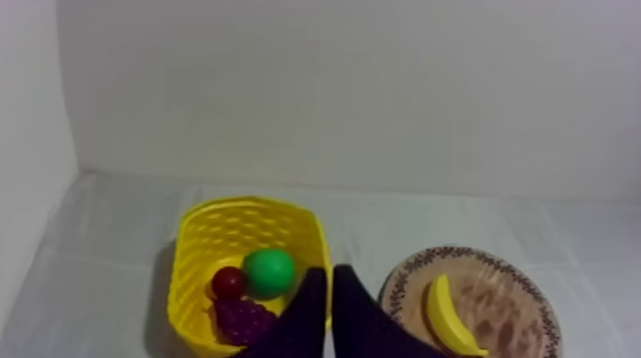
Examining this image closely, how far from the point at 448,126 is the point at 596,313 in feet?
1.487

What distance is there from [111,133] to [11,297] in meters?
0.350

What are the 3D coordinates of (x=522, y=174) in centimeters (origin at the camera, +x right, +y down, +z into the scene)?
(45.0, -0.9, 78.1)

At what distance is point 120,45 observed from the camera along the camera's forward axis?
0.558m

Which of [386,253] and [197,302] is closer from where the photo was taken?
[197,302]

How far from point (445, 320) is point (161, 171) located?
1.847 ft

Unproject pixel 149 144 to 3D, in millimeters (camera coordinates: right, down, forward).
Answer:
(-316, -63, 667)

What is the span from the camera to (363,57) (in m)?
0.618

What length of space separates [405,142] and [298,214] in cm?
27.9

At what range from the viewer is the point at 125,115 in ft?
2.058

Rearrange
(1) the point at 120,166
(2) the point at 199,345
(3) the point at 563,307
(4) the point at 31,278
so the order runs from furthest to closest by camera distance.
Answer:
(1) the point at 120,166, (3) the point at 563,307, (4) the point at 31,278, (2) the point at 199,345

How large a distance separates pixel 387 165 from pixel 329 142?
12.6 centimetres

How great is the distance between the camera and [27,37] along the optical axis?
1.403ft

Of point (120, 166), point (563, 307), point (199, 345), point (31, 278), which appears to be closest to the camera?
point (199, 345)

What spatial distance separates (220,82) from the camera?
0.619 m

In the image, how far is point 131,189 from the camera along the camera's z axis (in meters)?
0.682

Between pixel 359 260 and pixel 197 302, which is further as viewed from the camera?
pixel 359 260

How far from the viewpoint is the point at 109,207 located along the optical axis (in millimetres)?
632

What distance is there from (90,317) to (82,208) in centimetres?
24.4

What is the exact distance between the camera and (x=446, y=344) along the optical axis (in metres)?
0.494

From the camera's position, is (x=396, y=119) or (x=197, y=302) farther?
(x=396, y=119)

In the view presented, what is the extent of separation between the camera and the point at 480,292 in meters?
0.572

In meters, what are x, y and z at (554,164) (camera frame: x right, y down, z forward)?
(0.533, -0.032, 0.772)
